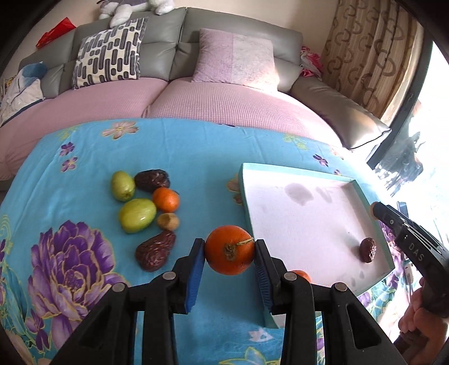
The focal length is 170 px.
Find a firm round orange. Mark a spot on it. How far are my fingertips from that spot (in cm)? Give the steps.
Where the fingertips would meet: pixel (227, 242), depth ≈ 13.1 cm
Firm round orange: pixel (229, 248), depth ≈ 10.5 cm
Forward = object depth - fingertip depth = 10.5 - 13.1 = -2.6 cm
Right of the fingertips ≈ 0.2 cm
Down from the fingertips ≈ -0.3 cm
Straight-line distance = √(forward² + right² + down²) = √((-2.6)² + 0.2² + (-0.3)²) = 2.6 cm
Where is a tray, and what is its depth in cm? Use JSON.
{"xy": [312, 219], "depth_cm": 25.9}
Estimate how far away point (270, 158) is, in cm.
34.3
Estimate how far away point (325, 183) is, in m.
0.322
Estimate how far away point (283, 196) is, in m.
0.277
